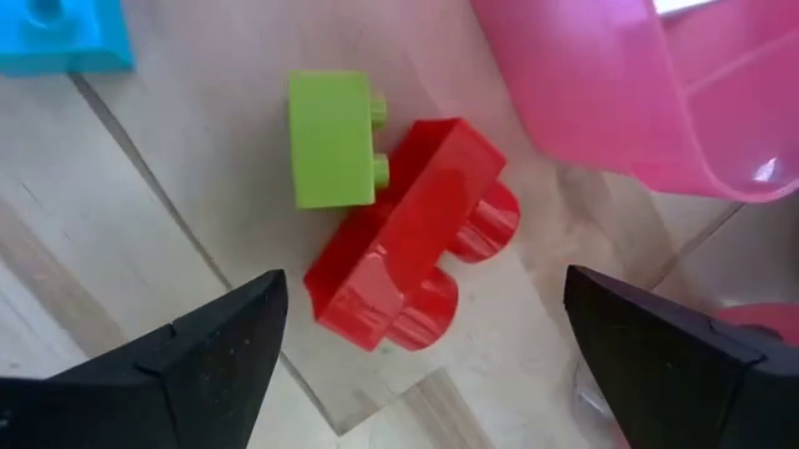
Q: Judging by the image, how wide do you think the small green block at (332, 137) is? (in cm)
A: 2.0 centimeters
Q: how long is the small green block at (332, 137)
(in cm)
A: 3.2 centimeters
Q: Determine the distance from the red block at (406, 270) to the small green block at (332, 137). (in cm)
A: 3.8 centimeters
